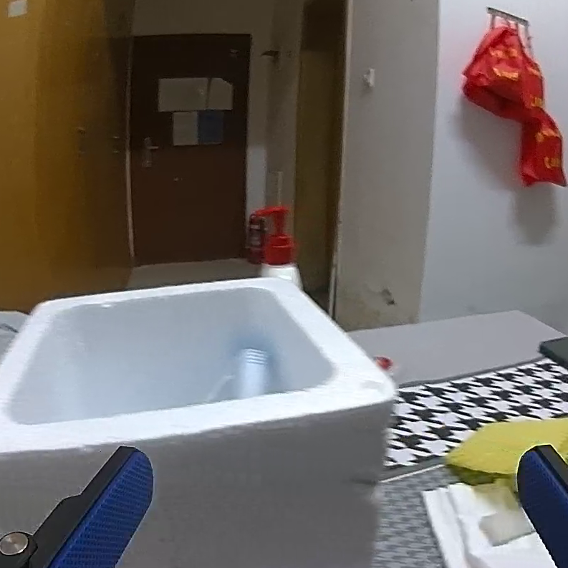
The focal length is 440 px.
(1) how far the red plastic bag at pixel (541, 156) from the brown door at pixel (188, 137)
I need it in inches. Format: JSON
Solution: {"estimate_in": 116.6}
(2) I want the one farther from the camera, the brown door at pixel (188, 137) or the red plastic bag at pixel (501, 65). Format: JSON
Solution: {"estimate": "brown door"}
